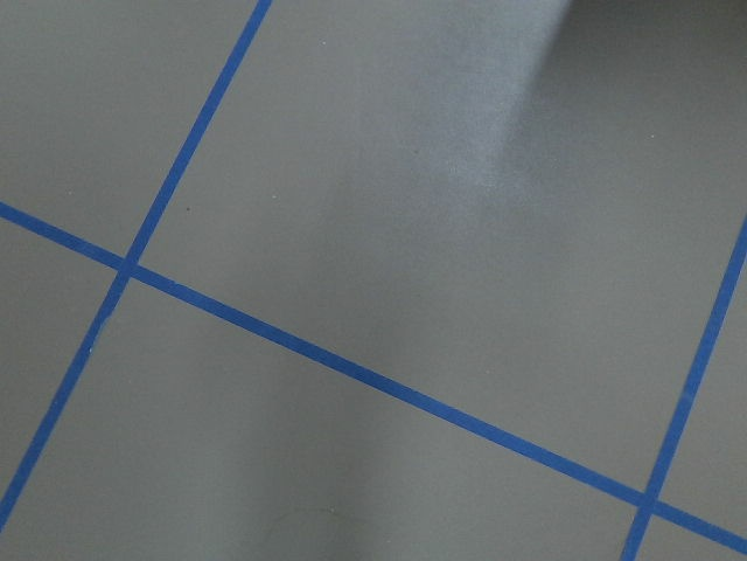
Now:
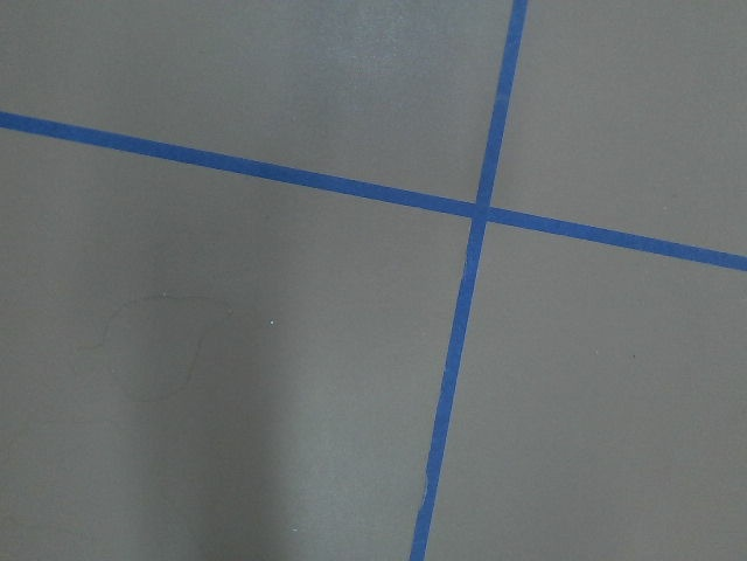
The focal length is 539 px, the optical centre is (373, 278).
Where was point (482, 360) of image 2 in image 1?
out of view
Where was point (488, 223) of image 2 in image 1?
[653, 516]
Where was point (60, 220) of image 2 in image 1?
[258, 417]
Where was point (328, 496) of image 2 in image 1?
out of view
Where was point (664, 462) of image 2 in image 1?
out of view
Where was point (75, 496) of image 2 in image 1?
out of view
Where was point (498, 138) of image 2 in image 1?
[677, 435]
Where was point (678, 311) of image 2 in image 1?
out of view
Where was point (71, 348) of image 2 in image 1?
[236, 540]
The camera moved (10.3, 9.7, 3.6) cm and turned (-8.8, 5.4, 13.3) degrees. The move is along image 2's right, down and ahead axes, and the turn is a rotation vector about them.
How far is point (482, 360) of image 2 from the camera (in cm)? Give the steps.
Same point in image 1: out of view, so can't triangulate
Depth by eye ≈ 36.9 cm
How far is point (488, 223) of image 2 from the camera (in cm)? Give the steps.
Same point in image 1: (653, 516)
Lens distortion: small
Without the rotation = (653, 516) rotated by (8.8, -5.4, -13.3) degrees = (615, 358)
Disparity in y = 358 − 223 = 135 px
Pixels from centre = 358 − 278 = 80 px
Depth = (focal length × move down − pixels from centre × move ahead) ÷ disparity = (539 × 9.7 − 80 × 3.6) ÷ 135 = (5228.3 − 288) ÷ 135 = 4940.3 ÷ 135 = 36.6 cm
